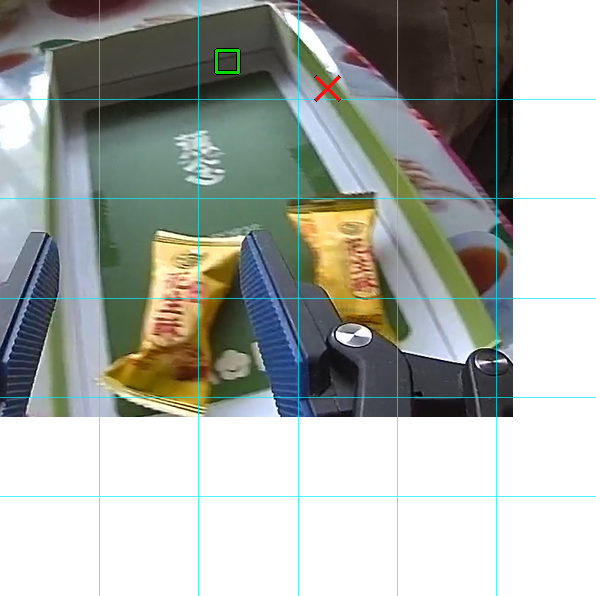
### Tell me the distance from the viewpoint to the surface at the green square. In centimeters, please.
30.5 cm

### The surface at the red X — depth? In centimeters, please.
24.8 cm

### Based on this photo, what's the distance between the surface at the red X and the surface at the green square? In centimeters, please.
8.7 cm

